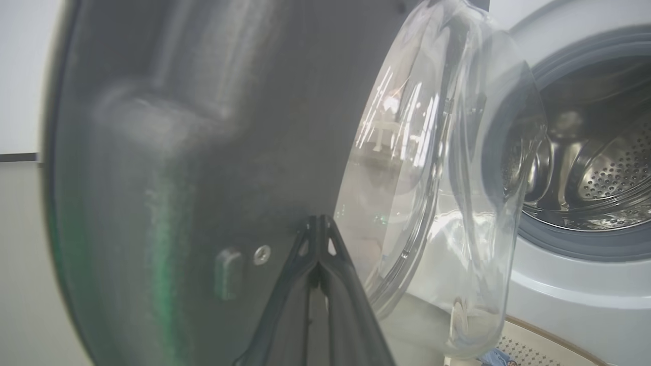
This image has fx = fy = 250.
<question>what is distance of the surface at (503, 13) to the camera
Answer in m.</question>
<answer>Approx. 0.327 metres</answer>
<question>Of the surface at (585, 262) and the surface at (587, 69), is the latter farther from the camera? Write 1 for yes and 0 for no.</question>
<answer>0</answer>
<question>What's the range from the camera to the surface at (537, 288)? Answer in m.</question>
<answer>Approx. 0.444 metres</answer>
